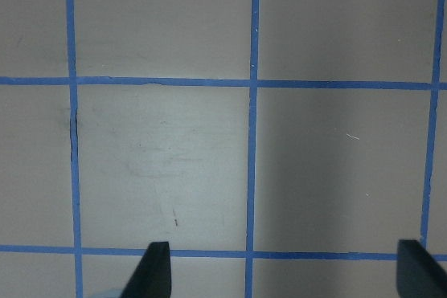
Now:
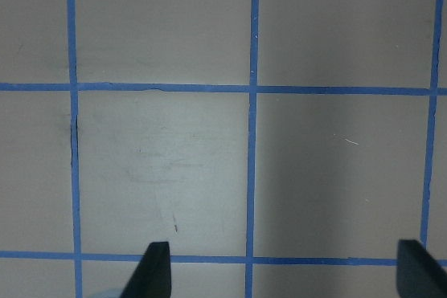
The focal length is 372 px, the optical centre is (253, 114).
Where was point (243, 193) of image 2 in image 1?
[243, 187]
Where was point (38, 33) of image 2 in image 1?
[37, 26]
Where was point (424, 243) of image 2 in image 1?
[424, 240]
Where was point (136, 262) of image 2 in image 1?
[136, 258]
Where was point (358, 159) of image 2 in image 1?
[358, 154]
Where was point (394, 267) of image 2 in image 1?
[394, 262]
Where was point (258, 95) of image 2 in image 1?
[258, 89]
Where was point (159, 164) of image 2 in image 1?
[159, 158]
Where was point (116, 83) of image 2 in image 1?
[116, 77]
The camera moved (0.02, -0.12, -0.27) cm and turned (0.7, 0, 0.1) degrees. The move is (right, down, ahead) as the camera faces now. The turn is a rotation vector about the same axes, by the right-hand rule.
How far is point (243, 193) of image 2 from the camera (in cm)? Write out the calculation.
Same point in image 1: (243, 187)
Lens distortion: small
Corrected for the turn = (243, 187) rotated by (-0.7, 0, -0.1) degrees = (243, 192)
Disparity in y = 192 - 193 = -1 px, too small to triangulate
Depth ≈ 51.2 cm
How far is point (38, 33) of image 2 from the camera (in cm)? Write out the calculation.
Same point in image 1: (37, 26)
Lens distortion: small
Corrected for the turn = (37, 26) rotated by (-0.7, 0, -0.1) degrees = (37, 31)
Disparity in y = 31 - 33 = -2 px, too small to triangulate
Depth ≈ 49.3 cm
